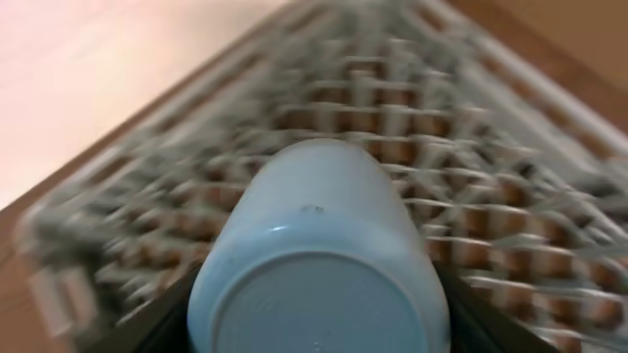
The surface at column 437, row 49 sits three hundred seventy-two millimetres from the camera.
The range from the camera to the surface at column 608, row 36 is three hundred ninety-two millimetres.
The surface at column 245, row 168 has a depth from the camera of four hundred five millimetres.
Straight-line distance, the surface at column 464, row 225 to the surface at column 437, row 49: two hundred five millimetres.
The picture puts the surface at column 530, row 187 at a depth of three hundred forty-four millimetres.
Along the camera's viewing axis, the surface at column 464, row 225 is three hundred forty-five millimetres out.
In camera coordinates, the surface at column 229, row 91 has a depth of three hundred eighty-five millimetres.
A string stretched from the surface at column 235, row 100 to the surface at column 229, row 91 would measure fourteen millimetres.
